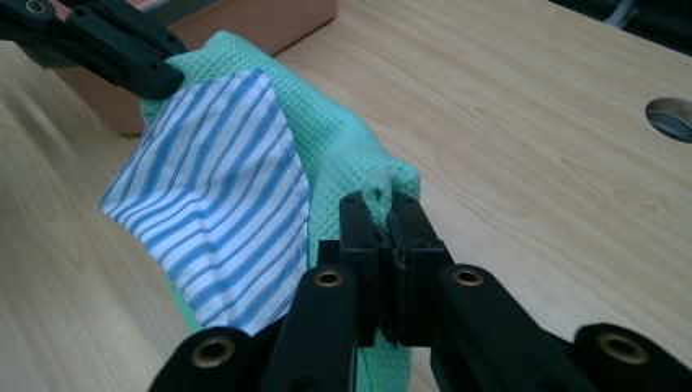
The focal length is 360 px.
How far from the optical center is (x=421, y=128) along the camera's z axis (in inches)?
11.13

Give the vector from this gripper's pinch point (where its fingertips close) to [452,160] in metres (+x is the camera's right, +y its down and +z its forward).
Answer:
(0.072, -0.035, 0.153)

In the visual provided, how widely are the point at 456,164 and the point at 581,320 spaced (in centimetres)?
12.6

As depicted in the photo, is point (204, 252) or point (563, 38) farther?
point (563, 38)

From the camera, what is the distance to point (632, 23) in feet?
4.619

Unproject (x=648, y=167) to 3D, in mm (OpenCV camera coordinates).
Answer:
(223, -22, 258)

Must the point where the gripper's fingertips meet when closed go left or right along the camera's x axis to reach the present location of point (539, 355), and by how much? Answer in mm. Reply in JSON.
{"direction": "right", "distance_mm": 19}

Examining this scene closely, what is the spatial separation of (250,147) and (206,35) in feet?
0.642

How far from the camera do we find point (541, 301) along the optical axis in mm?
210

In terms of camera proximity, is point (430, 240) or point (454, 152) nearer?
point (430, 240)

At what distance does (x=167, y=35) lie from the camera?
145mm

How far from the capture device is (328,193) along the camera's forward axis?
0.110 m

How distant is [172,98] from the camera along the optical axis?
14.2 cm

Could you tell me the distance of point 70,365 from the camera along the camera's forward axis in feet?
0.651

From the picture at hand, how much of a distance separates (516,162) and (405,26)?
18.4 centimetres

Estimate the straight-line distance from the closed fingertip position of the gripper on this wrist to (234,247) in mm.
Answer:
48

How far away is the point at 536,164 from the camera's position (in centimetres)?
26.1

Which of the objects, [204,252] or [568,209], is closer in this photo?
[204,252]

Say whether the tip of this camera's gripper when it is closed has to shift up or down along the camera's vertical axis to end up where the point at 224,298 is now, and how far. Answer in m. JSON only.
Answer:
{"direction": "down", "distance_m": 0.023}

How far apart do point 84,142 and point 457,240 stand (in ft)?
0.981

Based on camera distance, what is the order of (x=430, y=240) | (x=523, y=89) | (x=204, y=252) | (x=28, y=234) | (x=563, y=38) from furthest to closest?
(x=563, y=38)
(x=523, y=89)
(x=28, y=234)
(x=204, y=252)
(x=430, y=240)

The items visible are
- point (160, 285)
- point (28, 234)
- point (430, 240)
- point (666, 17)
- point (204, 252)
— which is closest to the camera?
point (430, 240)

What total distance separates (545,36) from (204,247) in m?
0.369

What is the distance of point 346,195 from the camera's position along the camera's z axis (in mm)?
102

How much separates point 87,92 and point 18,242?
11.3 cm

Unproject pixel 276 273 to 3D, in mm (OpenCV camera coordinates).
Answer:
(-21, 23, 109)

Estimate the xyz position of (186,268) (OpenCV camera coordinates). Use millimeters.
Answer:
(-51, 23, 115)
